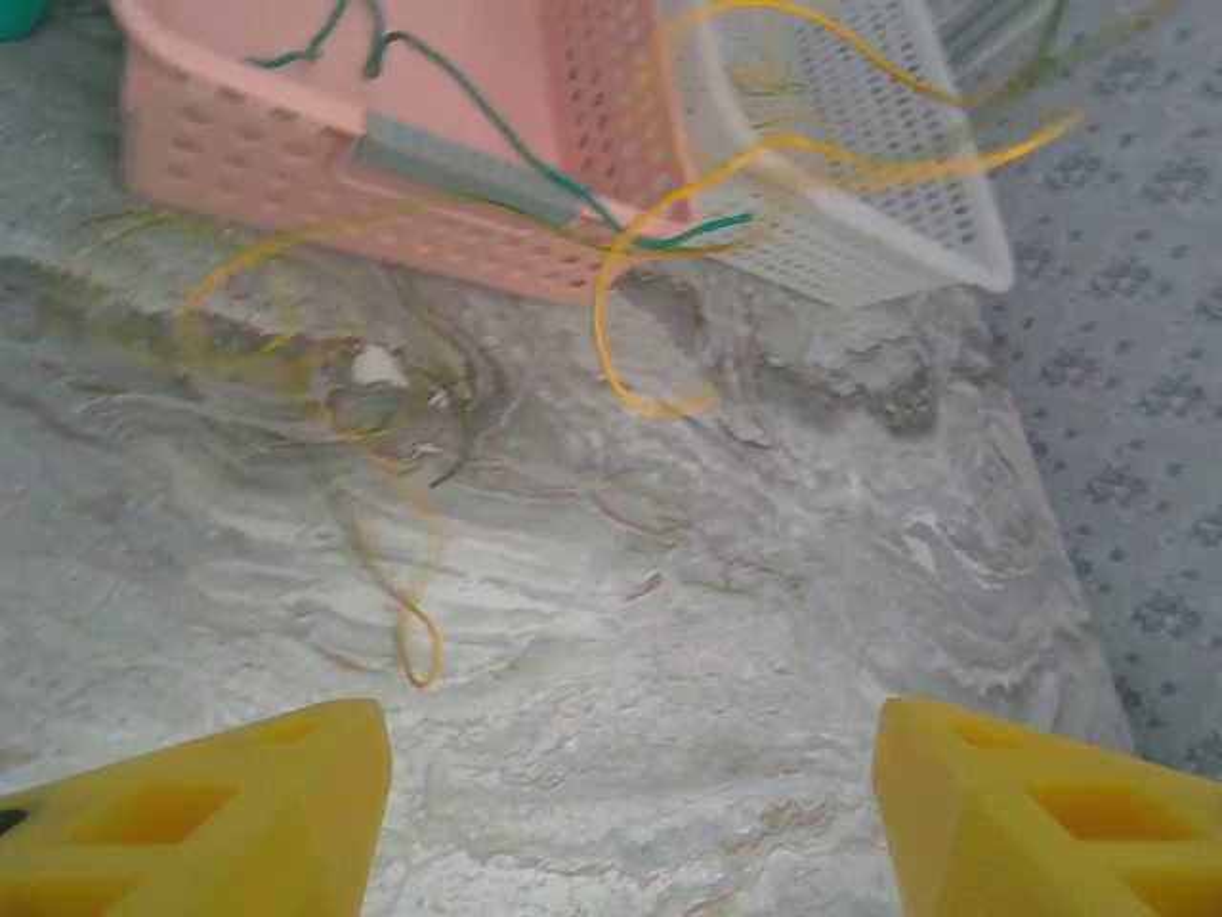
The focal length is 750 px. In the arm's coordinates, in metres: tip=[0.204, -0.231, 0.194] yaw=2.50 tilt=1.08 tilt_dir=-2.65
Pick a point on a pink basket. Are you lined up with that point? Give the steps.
Pink basket: pixel (235, 142)
Where the gripper would land if it went straight down: (256, 798)
Error right in the picture ≈ -0.060 m
Error up in the picture ≈ 0.181 m
Picture right, in the arm's axes = (cos(yaw), sin(yaw)) = (cos(2.50), sin(2.50)) = (-0.801, 0.598)
Picture up, in the arm's axes = (-sin(yaw), cos(yaw)) = (-0.598, -0.801)
Move = error right * picture right + error up * picture up = -0.060 * (-0.801, 0.598) + 0.181 * (-0.598, -0.801) = (-0.060, -0.181) m
New position = tip + move = (0.204, -0.231) + (-0.060, -0.181) = (0.144, -0.412) m
Distance to move = sqrt((-0.060)^2 + (-0.181)^2) = 0.191 m
Lined up (within 0.02 m)? 0.191 >= 0.02, so no
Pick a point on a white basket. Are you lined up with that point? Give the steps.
White basket: pixel (842, 249)
Where the gripper would land if it went straight down: (256, 798)
Error right in the picture ≈ 0.228 m
Error up in the picture ≈ 0.286 m
Picture right, in the arm's axes = (cos(yaw), sin(yaw)) = (cos(2.50), sin(2.50)) = (-0.801, 0.598)
Picture up, in the arm's axes = (-sin(yaw), cos(yaw)) = (-0.598, -0.801)
Move = error right * picture right + error up * picture up = 0.228 * (-0.801, 0.598) + 0.286 * (-0.598, -0.801) = (-0.354, -0.093) m
New position = tip + move = (0.204, -0.231) + (-0.354, -0.093) = (-0.150, -0.324) m
Distance to move = sqrt((-0.354)^2 + (-0.093)^2) = 0.366 m
Lined up (within 0.02 m)? 0.366 >= 0.02, so no
